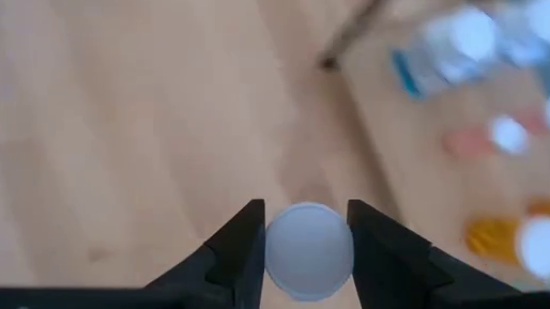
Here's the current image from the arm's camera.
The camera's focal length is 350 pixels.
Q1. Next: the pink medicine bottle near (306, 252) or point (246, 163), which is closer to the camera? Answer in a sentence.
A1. Of the pink medicine bottle near (306, 252) and point (246, 163), the camera is closer to the pink medicine bottle near (306, 252).

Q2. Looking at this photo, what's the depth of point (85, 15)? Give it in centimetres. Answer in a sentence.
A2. In camera coordinates, point (85, 15) has a depth of 33.2 cm.

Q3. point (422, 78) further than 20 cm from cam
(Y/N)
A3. Y

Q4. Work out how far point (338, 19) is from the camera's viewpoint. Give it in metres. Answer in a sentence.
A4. From where the picture was taken, point (338, 19) is about 0.376 m away.

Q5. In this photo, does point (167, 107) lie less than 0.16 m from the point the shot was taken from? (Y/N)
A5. N

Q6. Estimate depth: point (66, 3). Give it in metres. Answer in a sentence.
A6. The range from the camera to point (66, 3) is 0.331 m.

